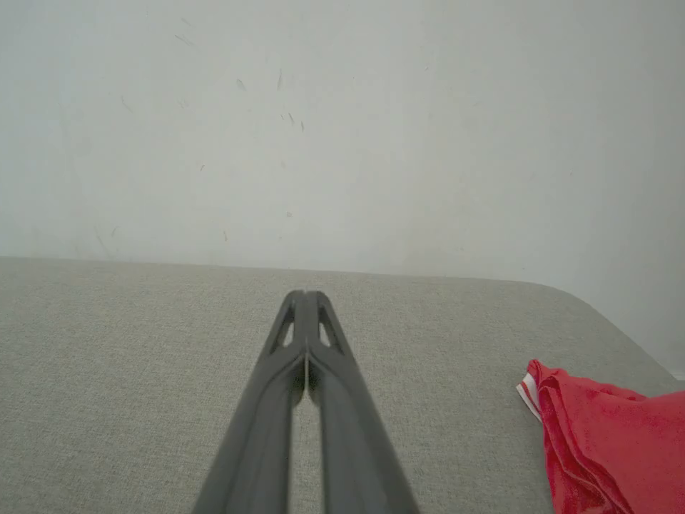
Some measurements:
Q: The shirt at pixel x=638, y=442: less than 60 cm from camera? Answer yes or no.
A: Yes
